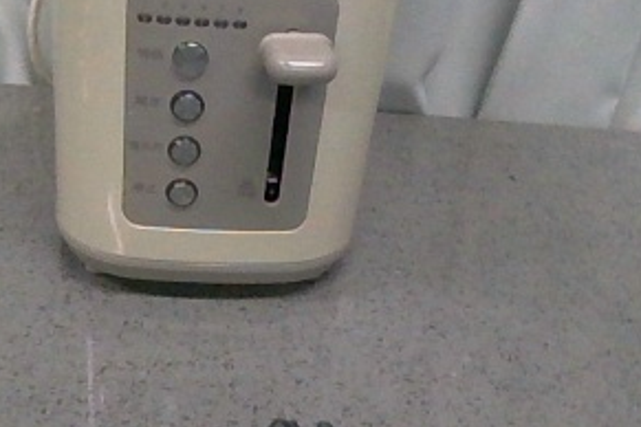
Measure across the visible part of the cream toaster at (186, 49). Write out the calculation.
Real size ≈ 14.4 cm
Edges: (54, 47), (387, 54)
Size in pixels = √((387 - 54)² + (54 - 47)²) = 333 px
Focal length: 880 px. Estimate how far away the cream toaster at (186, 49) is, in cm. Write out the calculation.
Depth = focal length · real size / size in pixels = 880 · 14.4 / 333 = 38.1 cm
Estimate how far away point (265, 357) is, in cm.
41.4
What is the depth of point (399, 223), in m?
0.533
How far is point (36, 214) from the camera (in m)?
0.508
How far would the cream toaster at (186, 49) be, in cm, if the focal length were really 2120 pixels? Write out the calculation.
Depth = focal length · real size / size in pixels = 2120 · 14.4 / 333 = 91.7 cm
